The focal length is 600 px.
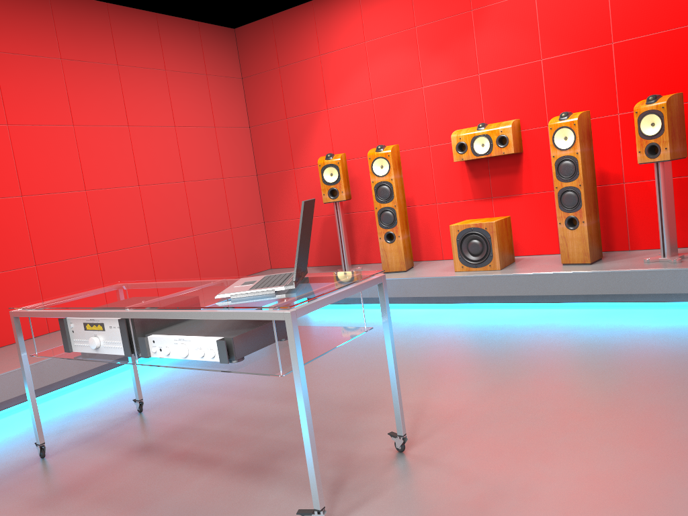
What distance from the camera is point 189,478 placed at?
2.25 metres

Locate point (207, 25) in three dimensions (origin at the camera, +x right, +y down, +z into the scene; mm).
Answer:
(-1320, -2253, 5782)

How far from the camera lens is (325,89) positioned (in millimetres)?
5618

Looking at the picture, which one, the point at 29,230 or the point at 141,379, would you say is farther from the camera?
the point at 29,230

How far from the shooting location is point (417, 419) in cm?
250

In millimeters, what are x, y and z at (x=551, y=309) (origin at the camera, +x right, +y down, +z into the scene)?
(1402, 347, 4018)

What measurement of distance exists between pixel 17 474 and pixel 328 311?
2.81 m

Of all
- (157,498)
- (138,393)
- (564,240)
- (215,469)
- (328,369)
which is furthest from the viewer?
(564,240)

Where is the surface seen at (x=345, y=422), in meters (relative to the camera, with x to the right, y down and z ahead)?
(0.00, 0.71, 2.58)

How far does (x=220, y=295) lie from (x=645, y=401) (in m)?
1.71

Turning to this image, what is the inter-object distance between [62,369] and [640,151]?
3.83 metres

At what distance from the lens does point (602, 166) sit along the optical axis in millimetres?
4418

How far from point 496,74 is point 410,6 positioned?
98 cm

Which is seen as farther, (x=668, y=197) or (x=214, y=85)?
(x=214, y=85)

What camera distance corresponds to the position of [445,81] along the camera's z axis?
4.96m

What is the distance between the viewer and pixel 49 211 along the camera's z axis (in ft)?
14.3

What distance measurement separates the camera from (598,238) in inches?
165

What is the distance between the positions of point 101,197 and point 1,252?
0.89 meters

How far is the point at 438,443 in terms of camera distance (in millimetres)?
2248

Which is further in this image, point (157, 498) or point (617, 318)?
point (617, 318)

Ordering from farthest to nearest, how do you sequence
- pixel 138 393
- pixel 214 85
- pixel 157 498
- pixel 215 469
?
1. pixel 214 85
2. pixel 138 393
3. pixel 215 469
4. pixel 157 498

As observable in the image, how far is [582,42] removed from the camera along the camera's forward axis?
4347 mm

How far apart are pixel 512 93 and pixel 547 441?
3.26m
